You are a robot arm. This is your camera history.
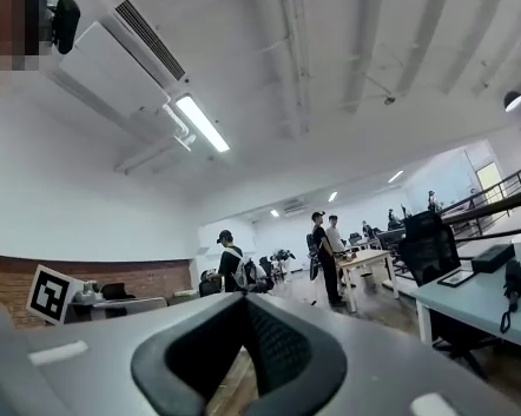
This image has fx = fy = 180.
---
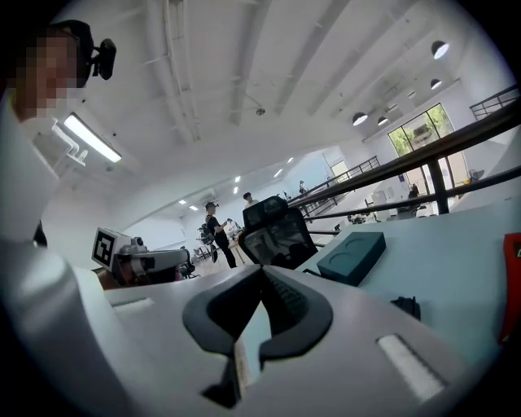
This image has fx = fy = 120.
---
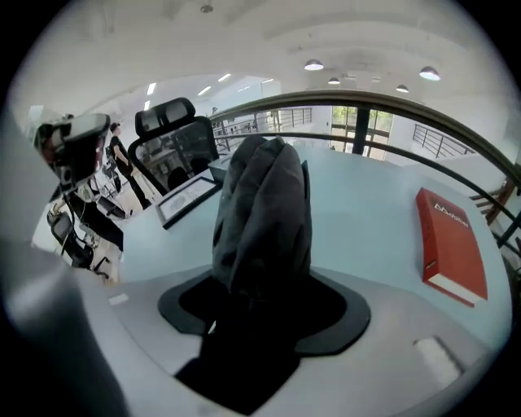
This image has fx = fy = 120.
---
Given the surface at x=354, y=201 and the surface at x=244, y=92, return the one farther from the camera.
The surface at x=244, y=92

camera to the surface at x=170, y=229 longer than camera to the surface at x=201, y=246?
Yes

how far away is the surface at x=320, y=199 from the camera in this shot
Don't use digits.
Twenty-six centimetres

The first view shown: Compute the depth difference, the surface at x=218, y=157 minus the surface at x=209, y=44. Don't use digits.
Two hundred six centimetres

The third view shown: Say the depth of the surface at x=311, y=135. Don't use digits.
Sixty-three centimetres

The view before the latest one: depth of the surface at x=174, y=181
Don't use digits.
Two hundred fifty-one centimetres

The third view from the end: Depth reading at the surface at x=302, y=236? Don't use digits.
Five hundred eighty-three centimetres

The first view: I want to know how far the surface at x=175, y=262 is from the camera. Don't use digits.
Three hundred eleven centimetres

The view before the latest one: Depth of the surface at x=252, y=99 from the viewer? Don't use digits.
Two hundred thirty-three centimetres

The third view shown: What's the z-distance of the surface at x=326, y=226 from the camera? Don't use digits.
Twenty centimetres

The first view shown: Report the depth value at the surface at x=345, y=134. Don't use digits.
Three hundred forty-eight centimetres

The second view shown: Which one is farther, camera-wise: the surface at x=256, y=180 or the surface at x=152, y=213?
The surface at x=256, y=180

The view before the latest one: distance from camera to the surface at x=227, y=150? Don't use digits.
Three hundred centimetres

